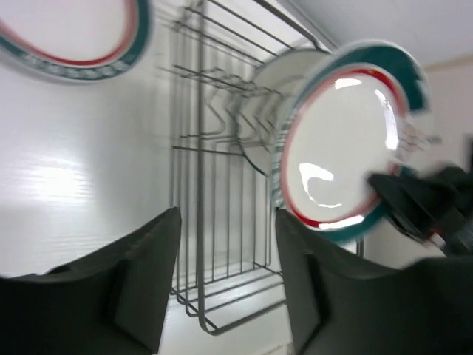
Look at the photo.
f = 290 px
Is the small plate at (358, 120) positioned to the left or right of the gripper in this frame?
right
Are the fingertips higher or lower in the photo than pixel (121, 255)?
higher
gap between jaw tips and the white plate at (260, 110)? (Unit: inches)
13.2 in
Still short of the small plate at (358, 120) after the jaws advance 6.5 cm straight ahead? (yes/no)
yes
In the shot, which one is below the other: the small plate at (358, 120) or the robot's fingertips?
the robot's fingertips
